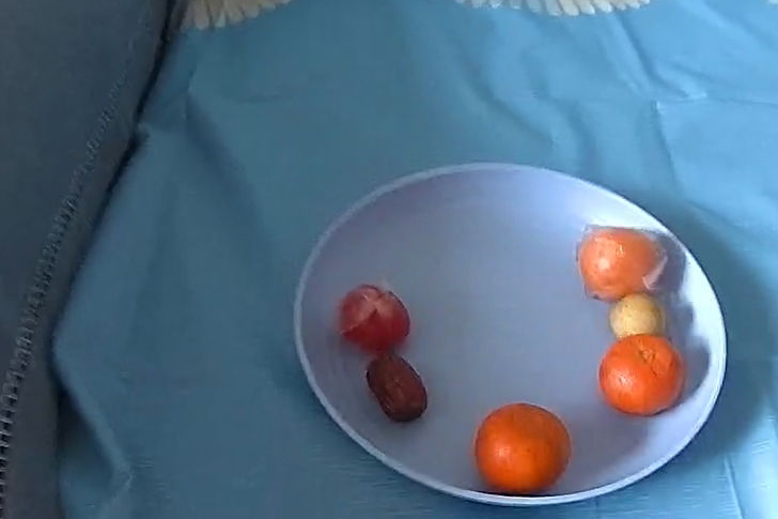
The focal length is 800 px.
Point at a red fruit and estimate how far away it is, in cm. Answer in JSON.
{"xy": [374, 322], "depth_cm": 35.2}
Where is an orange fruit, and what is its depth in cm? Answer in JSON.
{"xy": [523, 447], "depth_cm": 30.9}
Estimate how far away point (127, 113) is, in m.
0.47
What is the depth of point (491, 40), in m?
0.54
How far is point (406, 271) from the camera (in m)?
0.39
